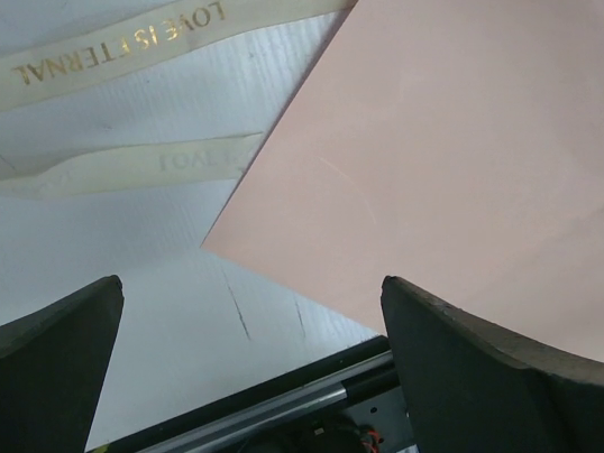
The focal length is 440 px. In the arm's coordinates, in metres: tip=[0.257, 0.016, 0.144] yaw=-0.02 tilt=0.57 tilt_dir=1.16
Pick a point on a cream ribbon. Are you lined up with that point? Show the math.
Cream ribbon: pixel (64, 66)
Where the gripper would land: (201, 191)
Offset right in the image ≈ -0.067 m
Offset up in the image ≈ 0.071 m
Image right, in the arm's axes = (cos(yaw), sin(yaw)) = (cos(-0.02), sin(-0.02)) = (1.000, -0.020)
Image up, in the arm's axes = (-sin(yaw), cos(yaw)) = (0.020, 1.000)
Move = offset right × image right + offset up × image up = -0.067 × (1.000, -0.020) + 0.071 × (0.020, 1.000) = (-0.066, 0.072) m
New position = tip + move = (0.257, 0.016) + (-0.066, 0.072) = (0.191, 0.088) m
Distance to move = √((-0.066)² + 0.072²) = 0.098 m
Lined up (within 0.02 m)? 0.098 ≥ 0.02, so no
